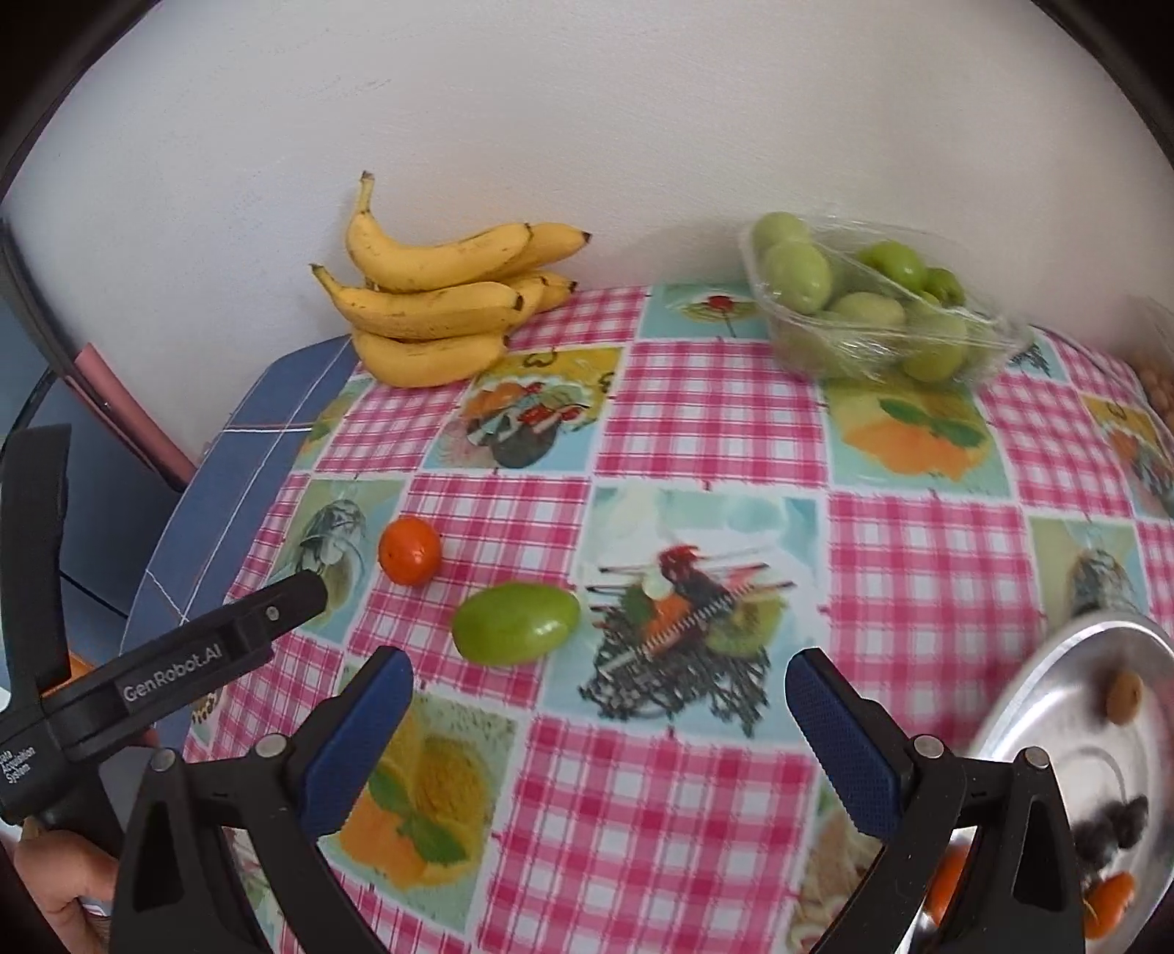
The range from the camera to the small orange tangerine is 22 centimeters.
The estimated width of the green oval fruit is 4 centimeters.
